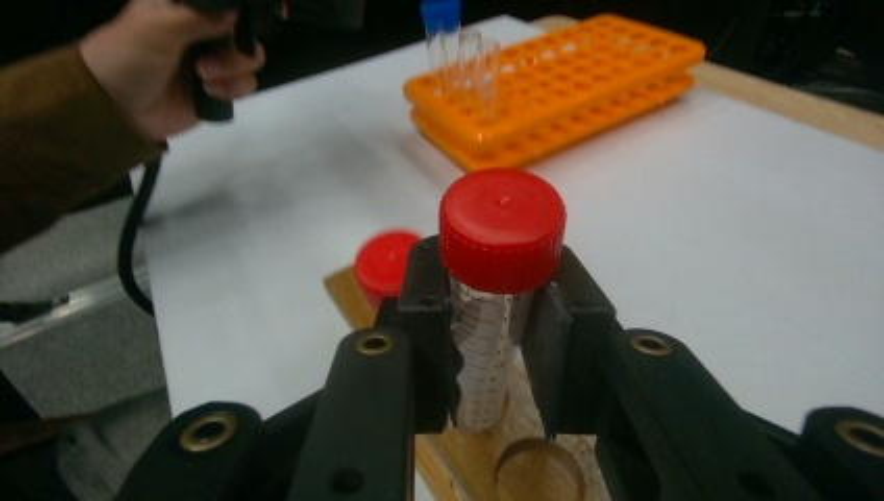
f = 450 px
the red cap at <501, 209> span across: 2.0 centimetres
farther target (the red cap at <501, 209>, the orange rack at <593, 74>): The orange rack
